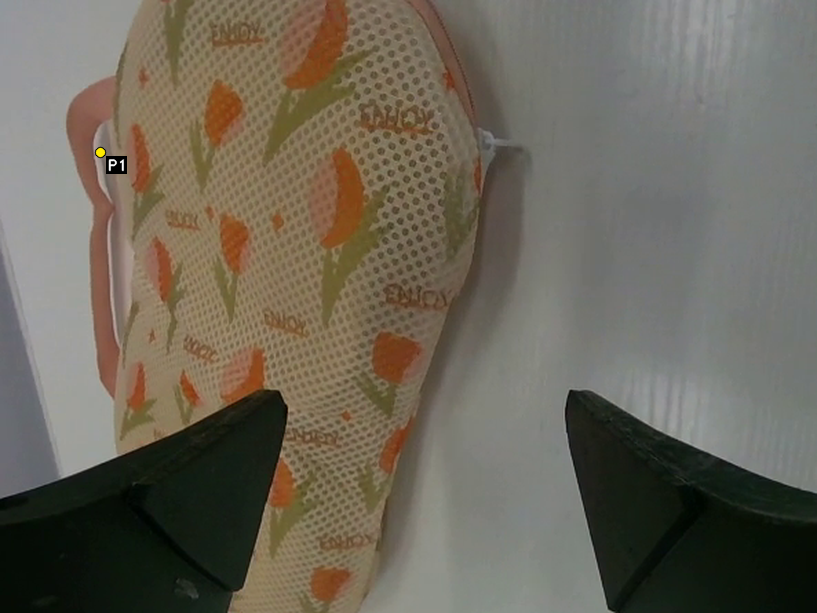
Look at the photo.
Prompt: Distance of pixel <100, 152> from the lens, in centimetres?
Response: 28.8

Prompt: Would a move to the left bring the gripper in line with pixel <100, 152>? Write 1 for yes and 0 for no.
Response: 1

